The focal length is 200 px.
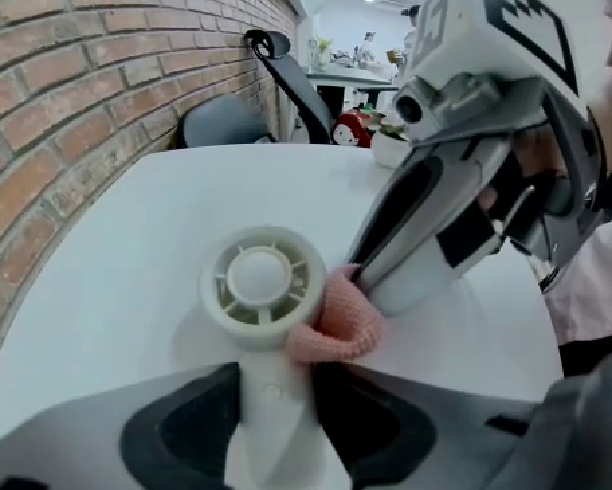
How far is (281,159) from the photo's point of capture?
0.27 metres

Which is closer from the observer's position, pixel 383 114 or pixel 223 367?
pixel 223 367

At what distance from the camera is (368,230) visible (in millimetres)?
128

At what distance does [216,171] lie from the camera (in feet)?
0.84

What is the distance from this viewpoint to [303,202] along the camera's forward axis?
21.1cm

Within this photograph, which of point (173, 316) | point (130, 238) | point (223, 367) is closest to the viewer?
point (223, 367)

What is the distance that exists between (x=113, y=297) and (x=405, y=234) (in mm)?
223

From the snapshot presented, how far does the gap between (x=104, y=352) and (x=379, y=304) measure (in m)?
0.20

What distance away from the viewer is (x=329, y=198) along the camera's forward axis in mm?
217

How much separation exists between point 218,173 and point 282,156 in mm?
94

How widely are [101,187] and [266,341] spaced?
37.7 cm

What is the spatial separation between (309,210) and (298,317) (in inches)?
5.21

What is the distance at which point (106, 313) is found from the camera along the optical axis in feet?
0.38

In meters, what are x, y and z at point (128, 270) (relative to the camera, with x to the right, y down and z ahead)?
(-0.168, 0.021, 0.146)

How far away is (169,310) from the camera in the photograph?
4.95 inches

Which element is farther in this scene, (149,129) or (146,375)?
(149,129)

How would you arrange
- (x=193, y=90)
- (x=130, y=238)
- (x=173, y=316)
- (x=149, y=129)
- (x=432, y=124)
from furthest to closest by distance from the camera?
(x=193, y=90) > (x=149, y=129) > (x=130, y=238) > (x=173, y=316) > (x=432, y=124)

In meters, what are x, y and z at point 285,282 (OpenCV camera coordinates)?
(-0.010, 0.018, 0.097)

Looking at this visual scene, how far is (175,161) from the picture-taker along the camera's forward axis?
28.3cm

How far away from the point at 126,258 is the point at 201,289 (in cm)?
14.3

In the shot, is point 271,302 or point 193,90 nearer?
point 271,302

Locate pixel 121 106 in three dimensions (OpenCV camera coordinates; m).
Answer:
(-0.315, -0.263, 0.236)

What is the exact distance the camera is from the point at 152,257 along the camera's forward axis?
0.16 metres
